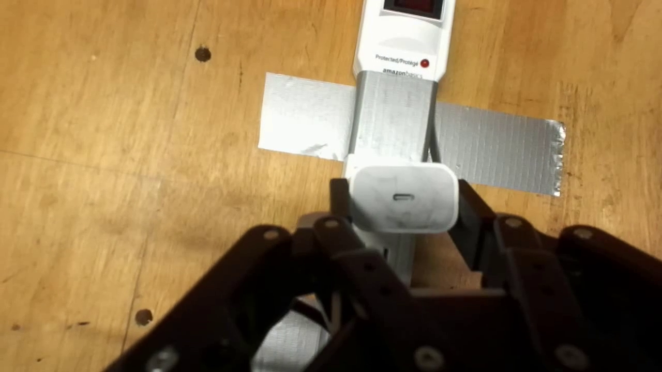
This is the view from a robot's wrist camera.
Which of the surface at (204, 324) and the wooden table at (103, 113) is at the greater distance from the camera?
the wooden table at (103, 113)
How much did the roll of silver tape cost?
The photo can't tell.
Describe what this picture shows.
A dark gripper holds a white rounded object above a white power strip fixed to a wooden surface with silver tape.
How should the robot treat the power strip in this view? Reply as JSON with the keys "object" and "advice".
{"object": "power strip", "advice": "It is taped down and may be live, so don't pull on it or push metal into its sockets."}
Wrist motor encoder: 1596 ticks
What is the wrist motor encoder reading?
1596 ticks
